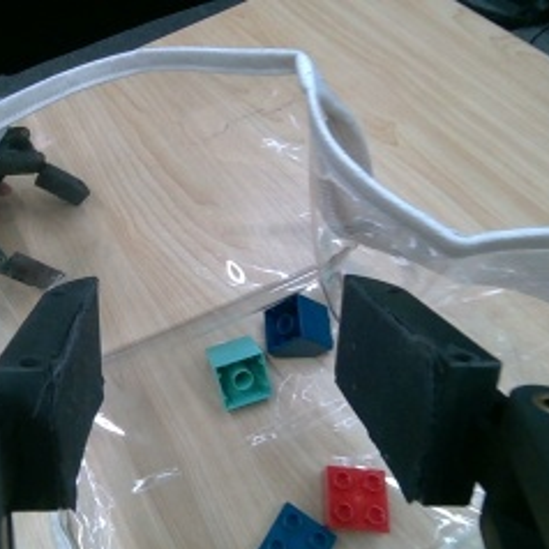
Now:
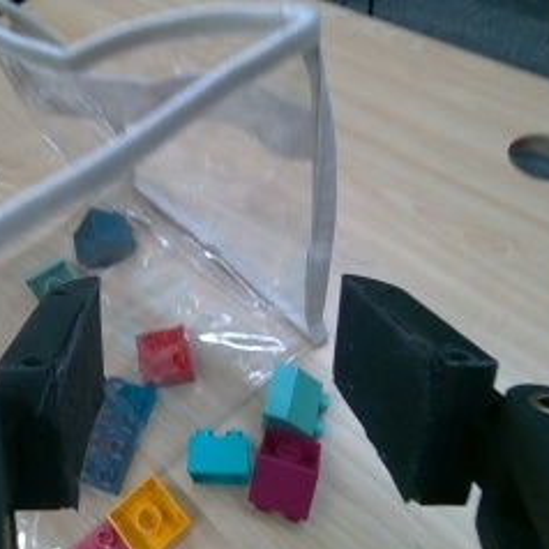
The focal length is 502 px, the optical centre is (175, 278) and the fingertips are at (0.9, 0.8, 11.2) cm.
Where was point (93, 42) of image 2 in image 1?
[497, 237]
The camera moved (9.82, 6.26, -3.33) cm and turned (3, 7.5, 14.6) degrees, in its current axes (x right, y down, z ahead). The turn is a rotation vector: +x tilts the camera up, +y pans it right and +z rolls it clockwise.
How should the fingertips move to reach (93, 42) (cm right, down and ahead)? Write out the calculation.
Same point in image 1: (497, 237)
Lens distortion: small
Corrected for the turn = (497, 237) rotated by (-3, -7.5, -14.6) degrees = (394, 199)
Disparity in x = 394 - 93 = 301 px
Pixels from centre = 394 - 175 = 219 px
Depth = (focal length · move right - pixels from centre · move ahead) / disparity = (502 · 9.82 - 219 · (-3.33)) / 301 = (4929.64 - (-729.27)) / 301 = 5658.91 / 301 = 18.8 cm
Right of the camera = (x - centre x) · depth / focal length = (93 - 175) · 18.8 / 502 = -3.1 cm
Down from the camera = (y - centre y) · depth / focal length = (42 - 278) · 18.8 / 502 = -8.8 cm
From the fingertips = (right, down, depth) - fingertips = (-3.1, -8.8, 18.8) - (0.9, 0.8, 11.2) = (-4.0, -9.6, 7.6) cm
Would closing now pinch that exact spot? no
